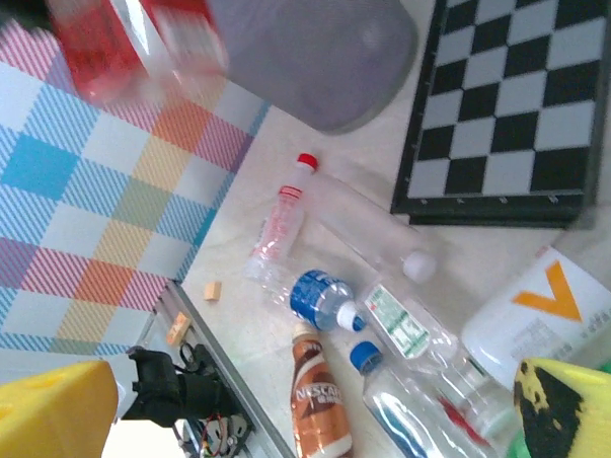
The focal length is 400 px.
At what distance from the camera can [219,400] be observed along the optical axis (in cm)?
58.4

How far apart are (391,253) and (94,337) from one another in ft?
2.24

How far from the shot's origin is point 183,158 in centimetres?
77.3

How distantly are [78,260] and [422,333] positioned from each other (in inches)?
25.57

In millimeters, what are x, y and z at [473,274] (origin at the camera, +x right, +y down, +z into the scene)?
(166, 44, 390)

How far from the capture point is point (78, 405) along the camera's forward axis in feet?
0.26

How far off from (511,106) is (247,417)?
0.49 meters

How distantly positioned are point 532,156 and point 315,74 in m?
0.26

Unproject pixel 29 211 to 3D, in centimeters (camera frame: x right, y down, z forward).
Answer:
(-45.9, -3.0, 65.9)

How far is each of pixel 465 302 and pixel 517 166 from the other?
0.14m

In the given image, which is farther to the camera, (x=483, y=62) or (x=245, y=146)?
(x=245, y=146)

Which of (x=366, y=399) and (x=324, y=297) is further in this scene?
(x=324, y=297)

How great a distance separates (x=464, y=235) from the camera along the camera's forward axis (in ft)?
1.34

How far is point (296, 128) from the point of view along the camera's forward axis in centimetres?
68.6

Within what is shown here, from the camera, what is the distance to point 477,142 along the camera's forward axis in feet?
1.26

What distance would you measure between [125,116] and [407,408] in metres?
0.64

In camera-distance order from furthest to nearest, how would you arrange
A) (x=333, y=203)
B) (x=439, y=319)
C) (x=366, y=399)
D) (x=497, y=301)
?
(x=333, y=203) > (x=366, y=399) > (x=439, y=319) > (x=497, y=301)

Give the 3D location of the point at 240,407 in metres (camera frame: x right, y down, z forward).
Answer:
(-0.092, 0.253, 0.559)

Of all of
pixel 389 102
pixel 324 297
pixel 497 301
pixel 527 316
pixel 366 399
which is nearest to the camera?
pixel 527 316

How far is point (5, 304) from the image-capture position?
68.8 cm

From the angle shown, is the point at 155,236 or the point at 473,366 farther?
the point at 155,236

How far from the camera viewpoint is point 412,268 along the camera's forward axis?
0.39 metres

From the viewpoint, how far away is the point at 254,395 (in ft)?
1.82
